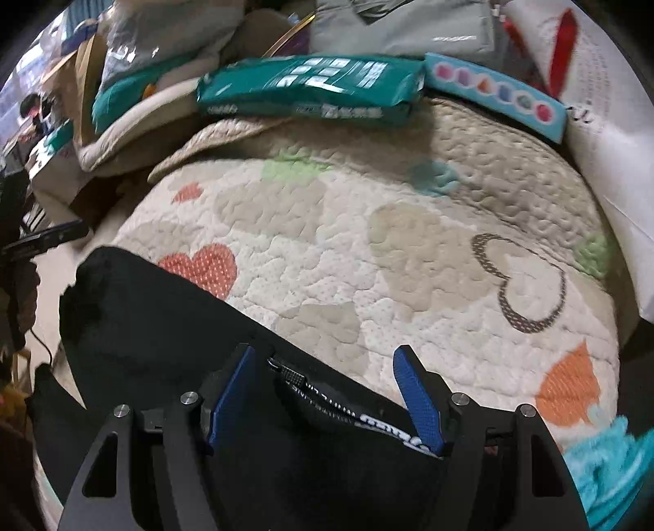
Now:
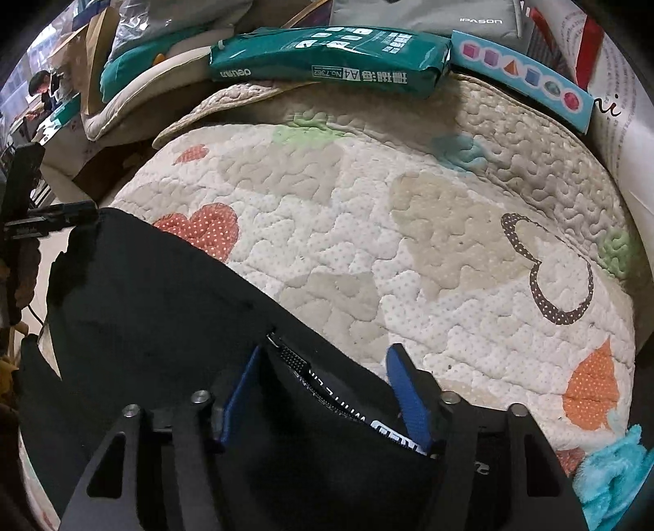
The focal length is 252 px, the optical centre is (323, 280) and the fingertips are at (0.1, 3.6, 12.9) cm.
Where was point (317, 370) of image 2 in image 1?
[314, 383]
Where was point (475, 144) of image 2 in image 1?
[448, 169]
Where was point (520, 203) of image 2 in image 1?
[493, 220]
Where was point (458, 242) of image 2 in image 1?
[429, 268]
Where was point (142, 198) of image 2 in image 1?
[145, 236]
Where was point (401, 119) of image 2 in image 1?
[379, 149]
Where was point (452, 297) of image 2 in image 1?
[425, 318]
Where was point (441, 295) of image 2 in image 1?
[414, 316]
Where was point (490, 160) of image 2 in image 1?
[463, 183]
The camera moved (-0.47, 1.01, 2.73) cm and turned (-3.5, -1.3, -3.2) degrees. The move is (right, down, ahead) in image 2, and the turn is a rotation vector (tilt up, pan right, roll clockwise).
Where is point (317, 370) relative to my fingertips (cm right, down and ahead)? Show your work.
Same point in image 1: (314, 383)
Lens distortion: small
Without the rotation = (314, 383) rotated by (3.5, 1.3, 3.2) degrees = (315, 365)
Parallax in y = 365 - 370 = -5 px, too small to triangulate
Depth ≈ 10.6 cm
Right of the camera ≈ -0.3 cm
Down from the camera ≈ 4.0 cm
From the fingertips = (right, down, depth) - fingertips = (-0.3, 4.0, 10.6) - (0.1, 3.6, 12.9) = (-0.4, 0.4, -2.3) cm
Is that point where the fingertips would close? yes
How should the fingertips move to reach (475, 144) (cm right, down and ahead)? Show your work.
Same point in image 1: (448, 169)
Lens distortion: too large to triangulate
Depth ≈ 19.3 cm
Right of the camera ≈ 15.4 cm
Down from the camera ≈ -13.9 cm
From the fingertips = (right, down, depth) - fingertips = (15.4, -13.9, 19.3) - (0.1, 3.6, 12.9) = (15.3, -17.5, 6.4) cm
Is that point where the fingertips would close? no
